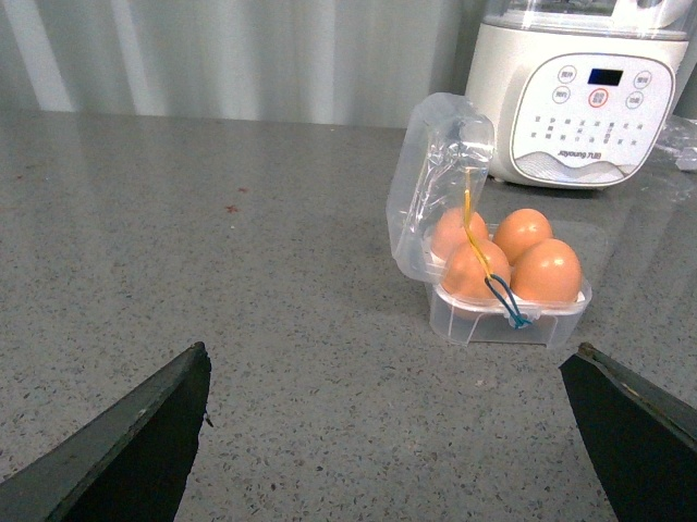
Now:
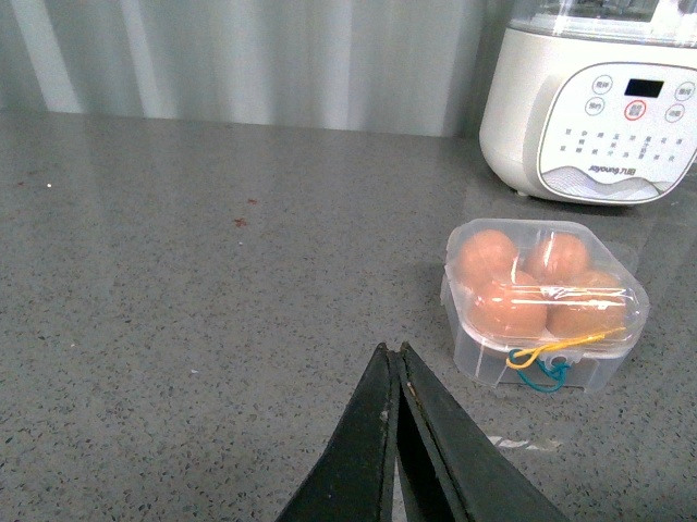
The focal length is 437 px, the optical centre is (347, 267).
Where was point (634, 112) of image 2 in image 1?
[597, 100]
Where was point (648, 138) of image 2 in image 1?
[611, 124]
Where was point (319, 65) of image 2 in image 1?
[305, 62]
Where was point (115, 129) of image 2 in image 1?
[108, 127]
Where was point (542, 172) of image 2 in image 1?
[515, 158]
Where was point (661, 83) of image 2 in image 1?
[621, 72]
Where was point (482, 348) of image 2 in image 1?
[453, 309]
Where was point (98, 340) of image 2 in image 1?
[102, 313]
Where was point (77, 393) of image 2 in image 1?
[86, 356]
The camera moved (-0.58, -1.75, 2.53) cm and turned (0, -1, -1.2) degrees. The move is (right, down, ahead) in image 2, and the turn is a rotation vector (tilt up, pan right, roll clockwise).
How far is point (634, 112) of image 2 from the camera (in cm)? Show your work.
Match in image 1: (597, 100)
Lens distortion: small
Without the rotation = (597, 100) rotated by (0, 1, 1.2) degrees = (611, 104)
Disparity in x = 611 − 634 = -23 px
Pixels from centre = 611 − 347 = 264 px
Depth = (focal length × move right − pixels from centre × move ahead) / disparity = (437 × (-0.58) − 264 × 2.53) / (-23) = (-253.46 − 667.92) / (-23) = -921.38 / (-23) = 40.1 cm
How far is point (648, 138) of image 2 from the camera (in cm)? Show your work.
Match in image 1: (611, 124)
Lens distortion: small
Without the rotation = (611, 124) rotated by (0, 1, 1.2) degrees = (625, 128)
Disparity in x = 625 − 648 = -23 px
Pixels from centre = 625 − 347 = 278 px
Depth = (focal length × move right − pixels from centre × move ahead) / disparity = (437 × (-0.58) − 278 × 2.53) / (-23) = (-253.46 − 703.34) / (-23) = -956.8 / (-23) = 41.6 cm
